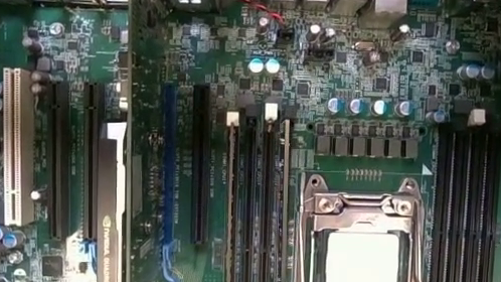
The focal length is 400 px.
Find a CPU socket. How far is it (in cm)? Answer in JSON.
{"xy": [361, 241], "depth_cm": 23.0}
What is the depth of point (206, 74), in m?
0.228
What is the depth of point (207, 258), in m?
0.235
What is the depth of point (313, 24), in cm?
22.7
